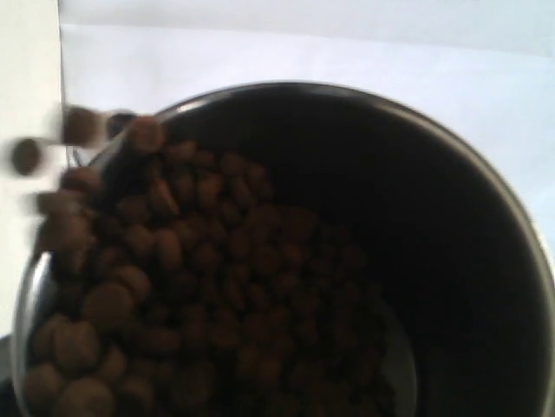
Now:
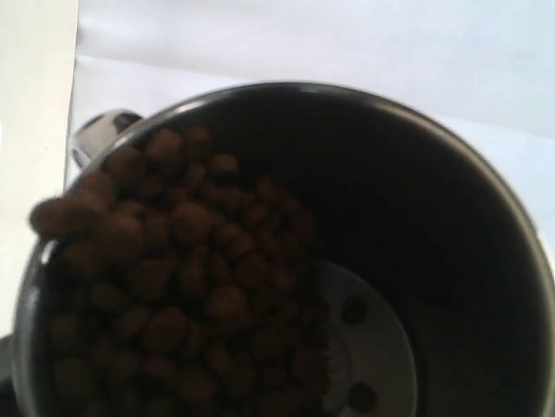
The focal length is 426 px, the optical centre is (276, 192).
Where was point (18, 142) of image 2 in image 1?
[13, 122]
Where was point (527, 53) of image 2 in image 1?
out of view
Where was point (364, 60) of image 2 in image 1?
out of view
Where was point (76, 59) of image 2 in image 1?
[61, 28]
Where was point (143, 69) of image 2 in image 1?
[130, 31]
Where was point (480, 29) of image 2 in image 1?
out of view
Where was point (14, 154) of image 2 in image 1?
[11, 135]
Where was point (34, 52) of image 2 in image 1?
[16, 26]
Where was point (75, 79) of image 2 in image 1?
[63, 50]
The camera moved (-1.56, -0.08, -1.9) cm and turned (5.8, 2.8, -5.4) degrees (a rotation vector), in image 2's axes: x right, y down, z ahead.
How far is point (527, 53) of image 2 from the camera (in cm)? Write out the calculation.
In image 1: out of view, so can't triangulate
Depth by eye ≈ 51.9 cm
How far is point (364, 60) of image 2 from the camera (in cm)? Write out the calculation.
In image 1: out of view, so can't triangulate
Depth by eye ≈ 54.4 cm
